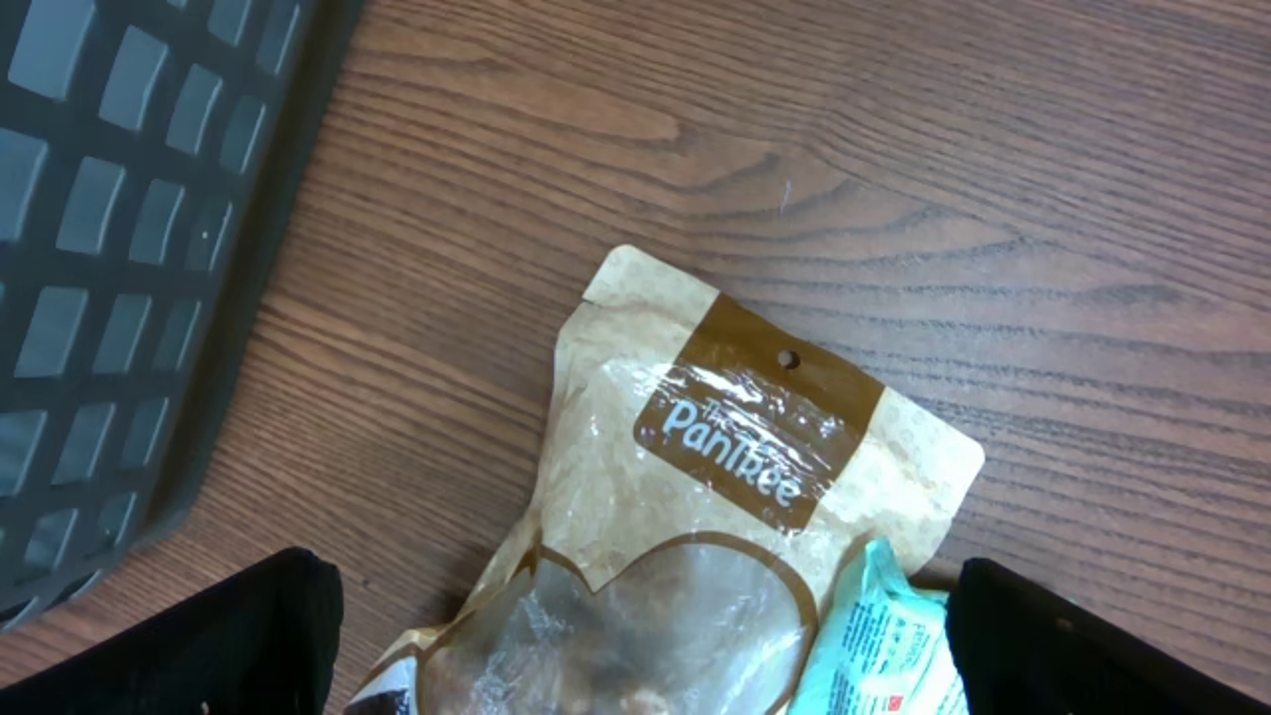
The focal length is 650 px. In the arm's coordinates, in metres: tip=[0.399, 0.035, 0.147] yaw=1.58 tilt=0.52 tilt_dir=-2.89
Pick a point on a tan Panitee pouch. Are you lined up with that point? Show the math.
Tan Panitee pouch: pixel (739, 457)
Spot straight below the gripper: (684, 473)
Offset right in the image: about 0.018 m
Offset up in the image: about 0.006 m
Image right, in the arm's axes = (cos(yaw), sin(yaw)) = (cos(1.58), sin(1.58)) = (-0.009, 1.000)
Image up, in the arm's axes = (-sin(yaw), cos(yaw)) = (-1.000, -0.009)
Move = offset right * image right + offset up * image up = 0.018 * (-0.009, 1.000) + 0.006 * (-1.000, -0.009) = (-0.006, 0.018) m
Goal = tip + move = (0.399, 0.035) + (-0.006, 0.018) = (0.393, 0.053) m
Distance to move = sqrt((-0.006)^2 + 0.018^2) = 0.019 m
Lined up (within 0.02 m)? 0.019 < 0.02, so yes
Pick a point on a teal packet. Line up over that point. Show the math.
Teal packet: pixel (880, 668)
Spot straight below the gripper: (684, 473)
Offset right in the image: about 0.063 m
Offset up in the image: about -0.060 m
Image right, in the arm's axes = (cos(yaw), sin(yaw)) = (cos(1.58), sin(1.58)) = (-0.009, 1.000)
Image up, in the arm's axes = (-sin(yaw), cos(yaw)) = (-1.000, -0.009)
Move = offset right * image right + offset up * image up = 0.063 * (-0.009, 1.000) + (-0.060) * (-1.000, -0.009) = (0.059, 0.064) m
Goal = tip + move = (0.399, 0.035) + (0.059, 0.064) = (0.458, 0.099) m
Distance to move = sqrt(0.059^2 + 0.064^2) = 0.087 m
Lined up before the move (within 0.02 m)? 0.087 >= 0.02, so no
